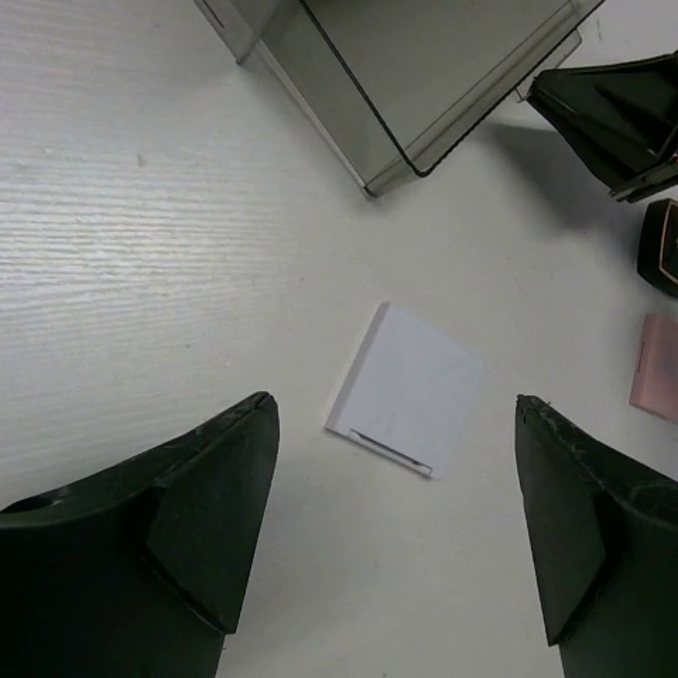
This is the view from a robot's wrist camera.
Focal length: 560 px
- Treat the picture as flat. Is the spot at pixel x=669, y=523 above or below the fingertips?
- Below.
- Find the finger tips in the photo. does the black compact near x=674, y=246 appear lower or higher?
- Higher.
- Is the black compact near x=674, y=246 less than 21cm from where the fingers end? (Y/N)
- N.
